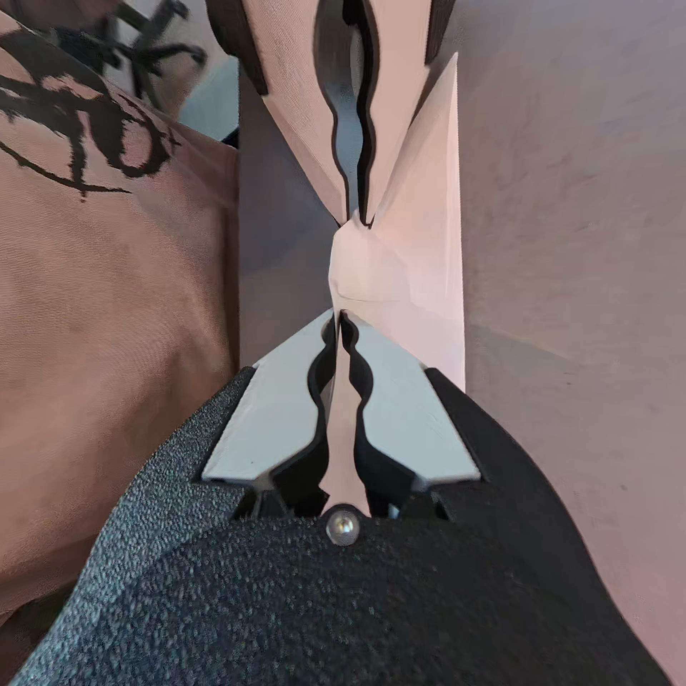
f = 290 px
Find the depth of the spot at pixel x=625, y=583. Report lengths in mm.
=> 106 mm
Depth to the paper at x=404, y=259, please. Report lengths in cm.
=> 15.5 cm
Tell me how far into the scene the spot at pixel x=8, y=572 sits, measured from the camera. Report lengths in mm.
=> 169 mm
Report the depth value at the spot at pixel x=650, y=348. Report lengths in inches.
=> 4.0 in
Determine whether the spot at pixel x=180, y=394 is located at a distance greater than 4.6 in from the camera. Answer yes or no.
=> Yes
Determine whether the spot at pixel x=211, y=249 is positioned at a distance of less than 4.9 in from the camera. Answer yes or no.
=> No
